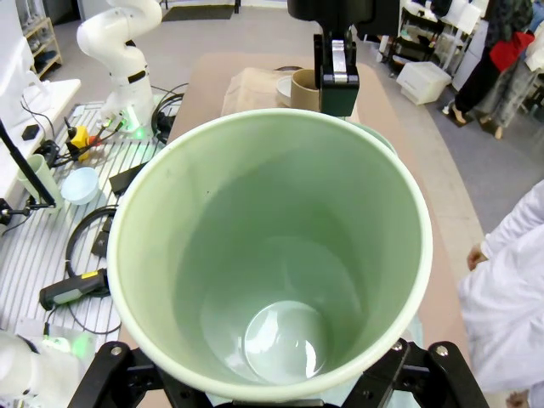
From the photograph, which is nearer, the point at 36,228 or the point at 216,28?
the point at 36,228

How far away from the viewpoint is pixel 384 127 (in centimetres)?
75.6

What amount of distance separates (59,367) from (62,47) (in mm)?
4089

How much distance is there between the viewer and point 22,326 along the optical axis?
0.504 meters

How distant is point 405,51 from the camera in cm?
258.4

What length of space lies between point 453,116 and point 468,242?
4.483 ft

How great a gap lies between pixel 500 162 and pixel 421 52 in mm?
1255

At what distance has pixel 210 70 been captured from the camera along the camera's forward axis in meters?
0.867

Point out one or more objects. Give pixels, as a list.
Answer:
- mint green cup (272, 256)

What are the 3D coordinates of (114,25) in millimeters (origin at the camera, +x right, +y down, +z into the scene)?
(-399, -460, 589)

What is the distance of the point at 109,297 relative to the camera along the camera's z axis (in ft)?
1.952

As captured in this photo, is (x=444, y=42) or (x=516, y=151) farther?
(x=444, y=42)

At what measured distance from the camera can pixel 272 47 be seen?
9.088 feet

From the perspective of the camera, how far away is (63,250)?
25.34 inches

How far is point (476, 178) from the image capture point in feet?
6.322

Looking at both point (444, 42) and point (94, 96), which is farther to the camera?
point (444, 42)

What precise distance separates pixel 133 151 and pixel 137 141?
4.5 centimetres

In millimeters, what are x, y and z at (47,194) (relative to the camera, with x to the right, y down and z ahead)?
(-547, -41, 594)
